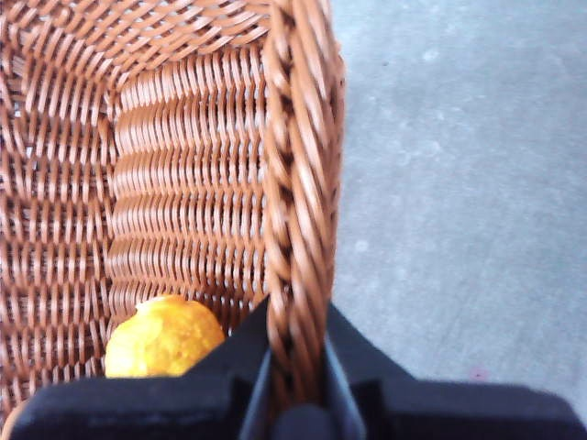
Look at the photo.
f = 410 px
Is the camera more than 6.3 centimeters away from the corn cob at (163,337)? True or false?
True.
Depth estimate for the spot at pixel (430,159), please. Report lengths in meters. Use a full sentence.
In this image, the depth of the spot at pixel (430,159) is roughly 0.339 meters.
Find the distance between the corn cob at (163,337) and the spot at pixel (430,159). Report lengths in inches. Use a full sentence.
The segment joining the corn cob at (163,337) and the spot at pixel (430,159) has a length of 10.3 inches.
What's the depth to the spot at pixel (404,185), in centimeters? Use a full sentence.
The spot at pixel (404,185) is at a depth of 34.2 centimeters.
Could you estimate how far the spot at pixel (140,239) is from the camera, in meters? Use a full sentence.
The distance from the camera to the spot at pixel (140,239) is 0.224 meters.
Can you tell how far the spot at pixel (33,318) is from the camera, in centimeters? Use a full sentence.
In camera coordinates, the spot at pixel (33,318) has a depth of 22.3 centimeters.
